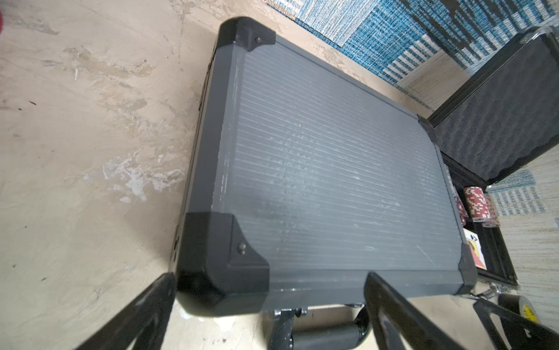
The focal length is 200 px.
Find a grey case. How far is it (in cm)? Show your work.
Pixel: (319, 197)
Edges: (304, 51), (326, 304)
Span in pixels = √((326 − 304)² + (304 − 51)²) = 254 px
Actual span ≈ 20.1 cm
Distance from the camera = focal length × actual span / span in pixels = 200 × 20.1 / 254 = 15.8 cm
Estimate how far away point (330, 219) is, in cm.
14.4
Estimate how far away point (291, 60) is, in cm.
17.9
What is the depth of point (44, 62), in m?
0.172
